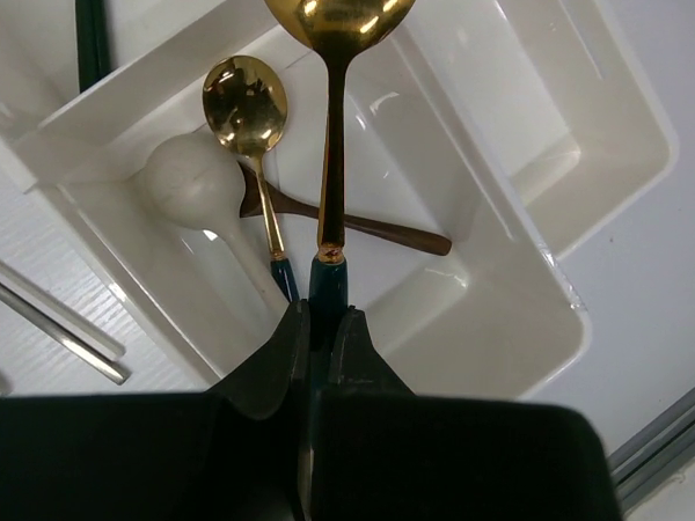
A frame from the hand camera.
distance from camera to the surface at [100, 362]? 9.6 inches.
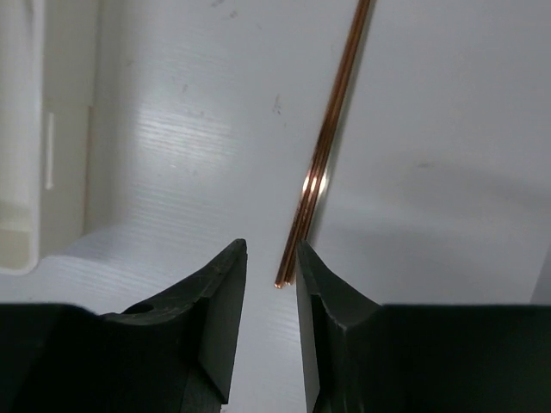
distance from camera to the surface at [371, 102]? 10.0 inches.
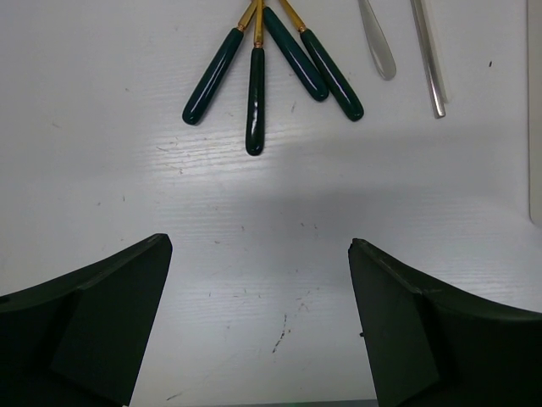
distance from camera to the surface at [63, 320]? 3.0 inches.
